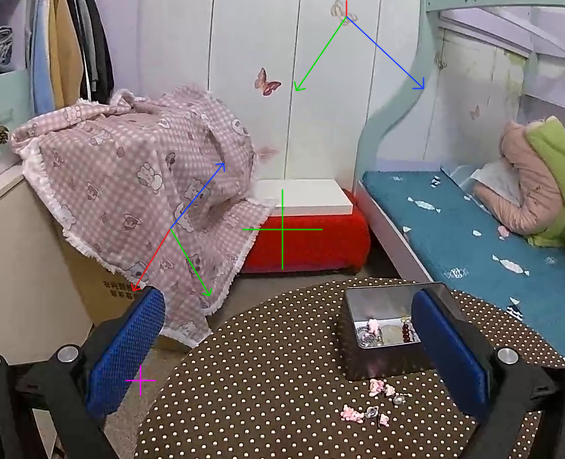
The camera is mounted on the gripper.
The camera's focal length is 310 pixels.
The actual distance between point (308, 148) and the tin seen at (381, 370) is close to four feet.
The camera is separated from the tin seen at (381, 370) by one foot.
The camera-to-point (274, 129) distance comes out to five feet.
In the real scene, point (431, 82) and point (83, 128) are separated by five feet, point to point.
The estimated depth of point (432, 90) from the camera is five feet.
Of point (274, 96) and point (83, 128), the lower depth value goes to point (83, 128).
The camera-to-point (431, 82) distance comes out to four feet.
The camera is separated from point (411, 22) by four feet.
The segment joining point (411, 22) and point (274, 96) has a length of three feet.
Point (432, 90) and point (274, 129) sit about three feet from each other.
